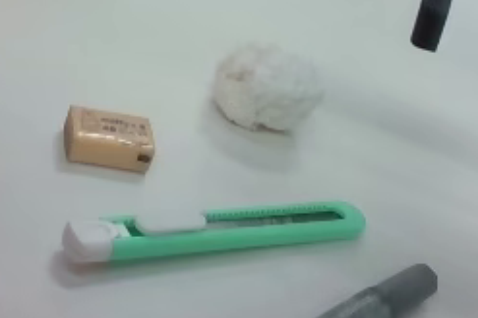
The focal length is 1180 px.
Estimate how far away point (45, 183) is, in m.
0.425
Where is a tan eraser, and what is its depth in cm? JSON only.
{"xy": [101, 138], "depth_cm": 43.7}
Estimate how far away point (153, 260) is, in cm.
40.5
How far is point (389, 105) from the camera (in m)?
0.545
